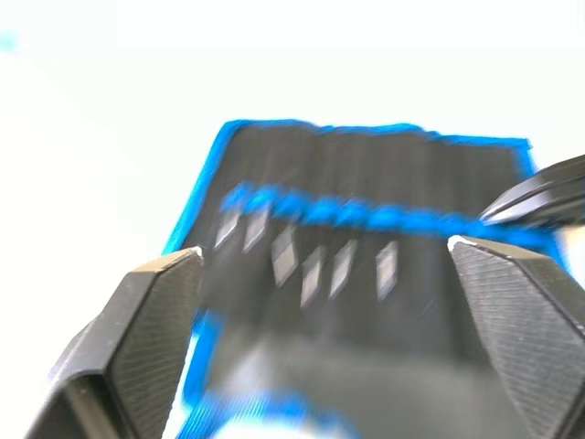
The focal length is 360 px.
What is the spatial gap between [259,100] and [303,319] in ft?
0.565

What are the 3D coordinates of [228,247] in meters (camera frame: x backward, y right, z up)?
(-0.196, -0.035, -0.016)

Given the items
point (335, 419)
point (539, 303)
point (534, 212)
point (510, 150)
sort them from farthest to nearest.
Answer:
point (510, 150)
point (534, 212)
point (335, 419)
point (539, 303)

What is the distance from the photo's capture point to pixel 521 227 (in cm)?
19.7

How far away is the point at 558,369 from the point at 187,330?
3.26 inches

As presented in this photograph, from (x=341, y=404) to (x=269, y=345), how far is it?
0.041 m

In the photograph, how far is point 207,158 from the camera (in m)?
0.235

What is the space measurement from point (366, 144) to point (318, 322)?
0.124 meters

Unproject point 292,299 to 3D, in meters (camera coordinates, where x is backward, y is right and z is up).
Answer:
(-0.180, 0.000, -0.040)

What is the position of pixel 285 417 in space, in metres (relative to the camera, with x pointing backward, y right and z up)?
(-0.149, -0.003, -0.083)

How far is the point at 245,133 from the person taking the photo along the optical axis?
0.816 ft

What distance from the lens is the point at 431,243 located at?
19.5 cm

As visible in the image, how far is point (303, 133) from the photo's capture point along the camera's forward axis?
0.808 ft

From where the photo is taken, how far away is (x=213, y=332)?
170mm

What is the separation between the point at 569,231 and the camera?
19.8 cm

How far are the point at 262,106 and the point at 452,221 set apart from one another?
0.155 metres

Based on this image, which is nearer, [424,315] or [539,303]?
[539,303]

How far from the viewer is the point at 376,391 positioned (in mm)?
155

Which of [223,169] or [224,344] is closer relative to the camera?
[224,344]

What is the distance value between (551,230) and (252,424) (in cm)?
18.4

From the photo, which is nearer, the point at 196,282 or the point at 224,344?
the point at 196,282

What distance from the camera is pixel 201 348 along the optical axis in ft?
0.546

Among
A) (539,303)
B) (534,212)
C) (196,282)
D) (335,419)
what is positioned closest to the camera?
(539,303)
